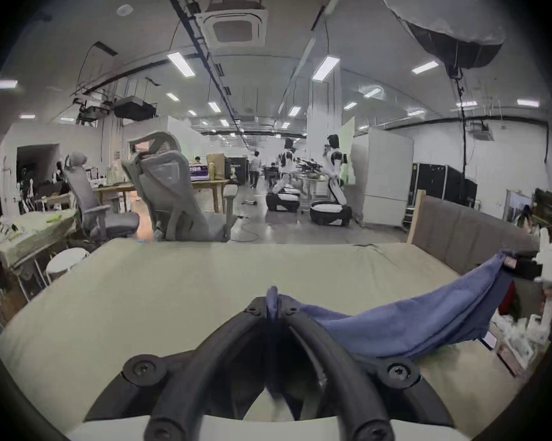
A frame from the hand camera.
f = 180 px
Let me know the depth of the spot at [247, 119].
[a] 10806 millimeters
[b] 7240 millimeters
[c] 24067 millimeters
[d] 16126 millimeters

b

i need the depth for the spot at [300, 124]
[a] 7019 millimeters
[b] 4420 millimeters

a

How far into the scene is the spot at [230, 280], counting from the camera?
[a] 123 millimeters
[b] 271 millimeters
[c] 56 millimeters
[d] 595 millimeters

d

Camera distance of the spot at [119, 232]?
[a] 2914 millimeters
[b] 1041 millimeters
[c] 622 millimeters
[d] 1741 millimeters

b

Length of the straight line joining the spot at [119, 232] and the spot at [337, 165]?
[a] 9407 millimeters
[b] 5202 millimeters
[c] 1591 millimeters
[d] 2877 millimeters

d

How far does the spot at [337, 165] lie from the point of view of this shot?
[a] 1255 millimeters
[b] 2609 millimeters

b

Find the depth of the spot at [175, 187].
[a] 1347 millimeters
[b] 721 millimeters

b

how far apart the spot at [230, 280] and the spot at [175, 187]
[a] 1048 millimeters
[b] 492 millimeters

b

